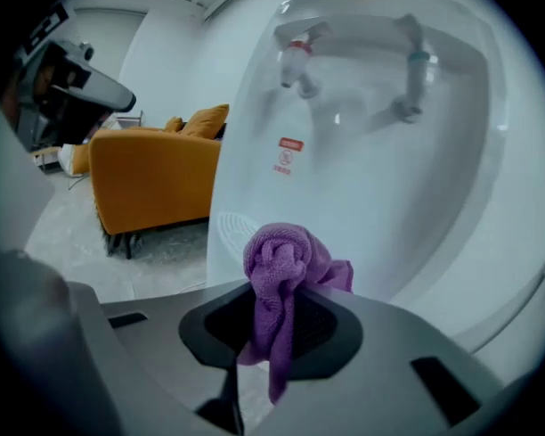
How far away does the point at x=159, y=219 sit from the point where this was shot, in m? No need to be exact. Looks like 0.51 metres.
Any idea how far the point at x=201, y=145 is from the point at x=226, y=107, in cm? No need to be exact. Approximately 26 centimetres.
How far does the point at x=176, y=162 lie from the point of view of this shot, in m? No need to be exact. That's 0.45 metres.
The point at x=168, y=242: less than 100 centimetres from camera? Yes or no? Yes
